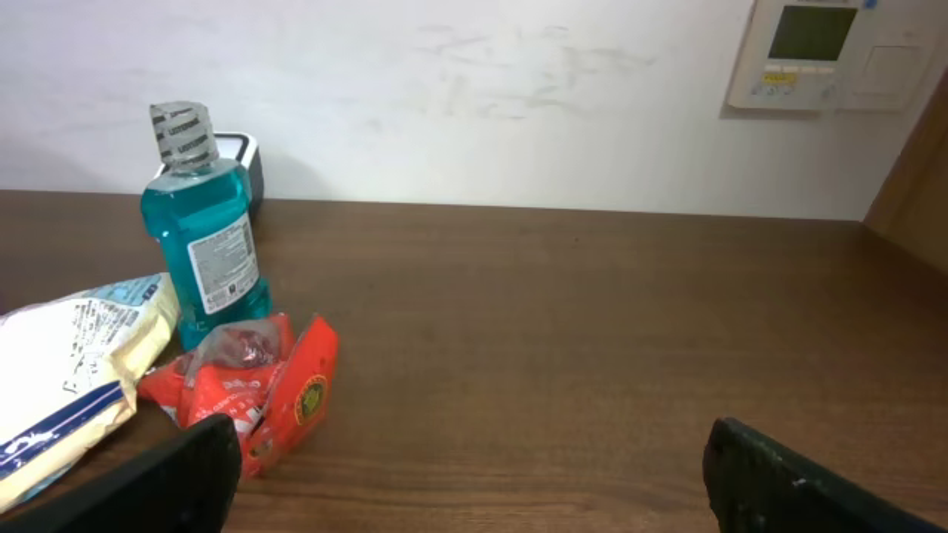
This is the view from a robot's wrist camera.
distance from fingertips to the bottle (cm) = 27.7
